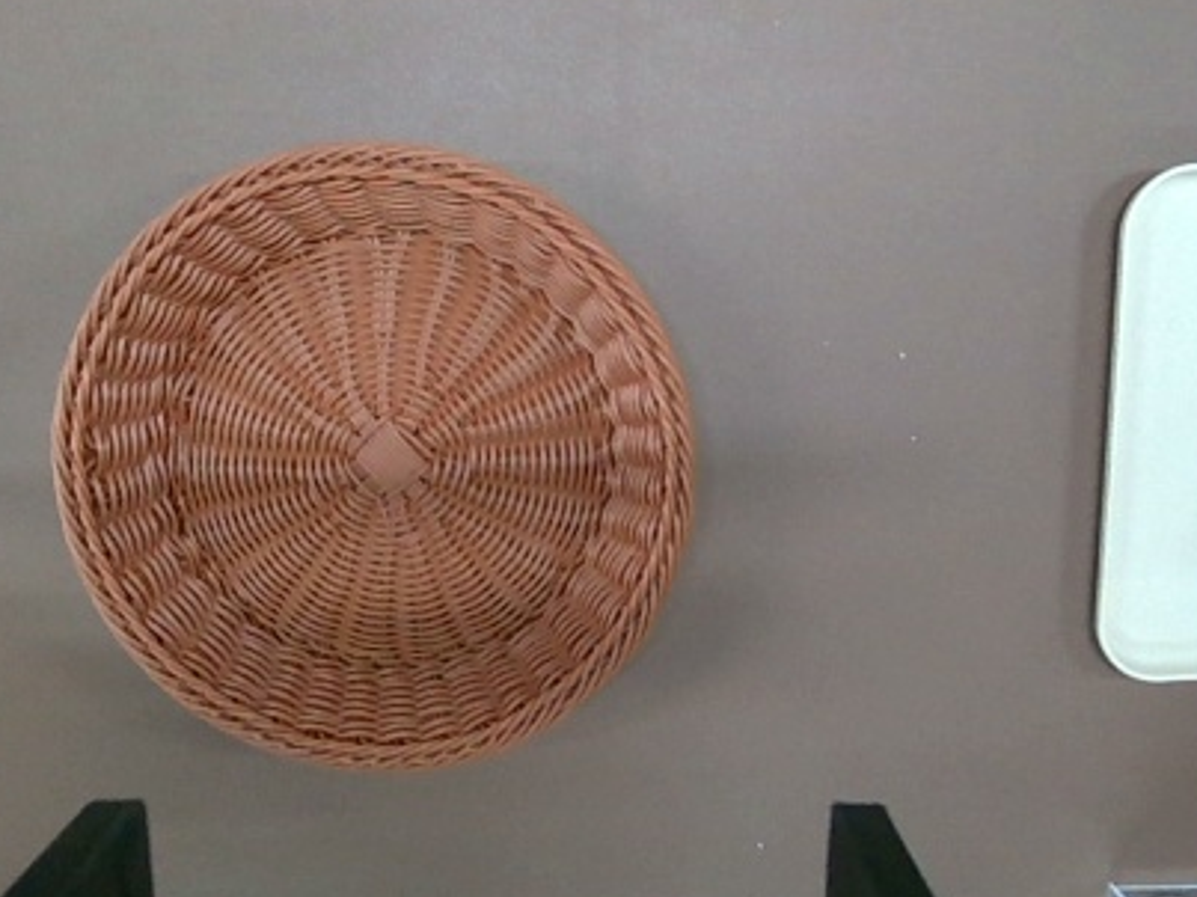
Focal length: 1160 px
**Gust hitting the basket located at (x=375, y=444) on its outward-facing side: would it move right or left in the photo?**
right

**Which side of the frame, left or right, holds the basket located at (x=375, y=444)?**
left

